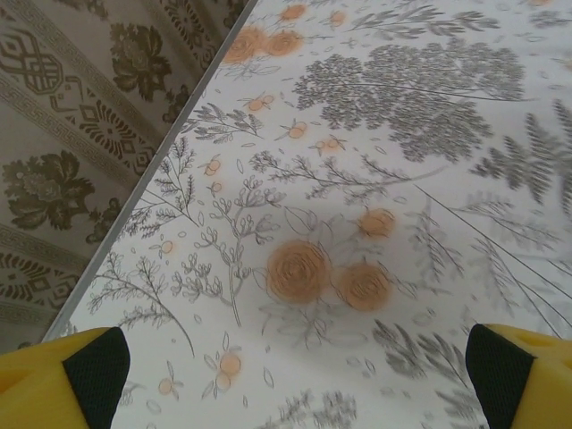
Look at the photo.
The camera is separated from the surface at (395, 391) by 17.1cm.
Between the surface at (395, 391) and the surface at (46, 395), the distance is 15.4cm.
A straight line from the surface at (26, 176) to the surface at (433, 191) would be 28.8cm long.
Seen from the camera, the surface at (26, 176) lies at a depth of 25.8cm.
